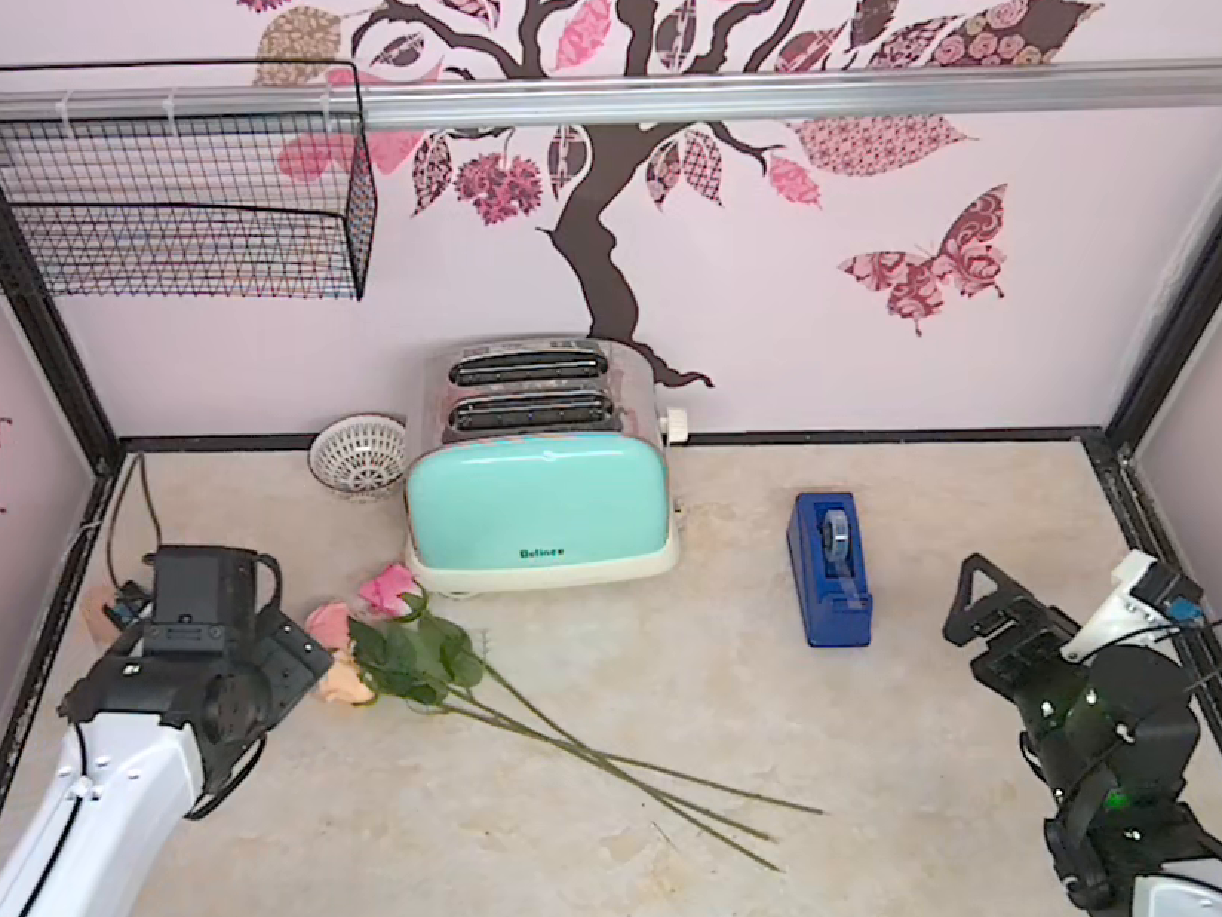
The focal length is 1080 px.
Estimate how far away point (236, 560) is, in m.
0.679
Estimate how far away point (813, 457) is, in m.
1.221
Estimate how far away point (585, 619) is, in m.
1.082
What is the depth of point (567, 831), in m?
0.941
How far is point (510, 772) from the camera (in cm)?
97.0
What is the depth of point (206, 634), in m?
0.648
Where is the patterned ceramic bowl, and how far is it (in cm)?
(356, 453), 119.0 cm
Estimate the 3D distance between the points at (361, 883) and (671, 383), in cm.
63.8
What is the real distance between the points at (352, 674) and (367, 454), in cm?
30.7
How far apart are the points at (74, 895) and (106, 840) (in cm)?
3.2
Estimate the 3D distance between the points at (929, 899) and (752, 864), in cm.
14.9
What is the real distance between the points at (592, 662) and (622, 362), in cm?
29.3
